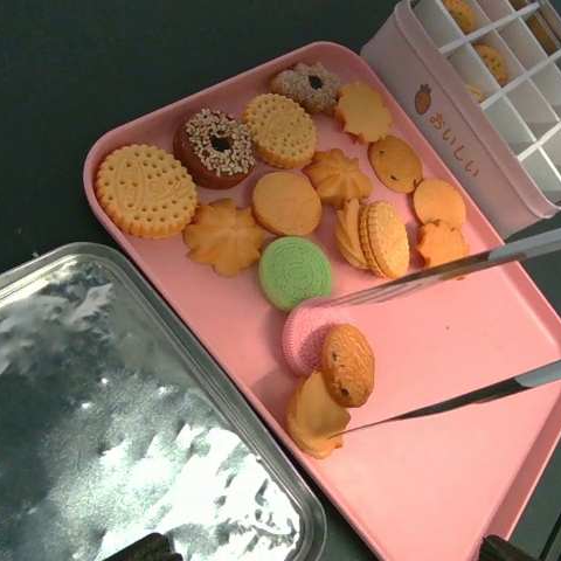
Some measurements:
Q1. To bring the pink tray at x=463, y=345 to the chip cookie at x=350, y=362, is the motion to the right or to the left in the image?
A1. left

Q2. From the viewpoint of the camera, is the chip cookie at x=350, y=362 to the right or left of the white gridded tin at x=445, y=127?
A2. left

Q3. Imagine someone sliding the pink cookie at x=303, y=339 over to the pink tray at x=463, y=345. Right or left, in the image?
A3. right

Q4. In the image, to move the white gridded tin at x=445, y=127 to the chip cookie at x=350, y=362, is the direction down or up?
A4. down

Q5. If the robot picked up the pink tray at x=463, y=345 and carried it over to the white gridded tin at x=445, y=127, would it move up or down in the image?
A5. up

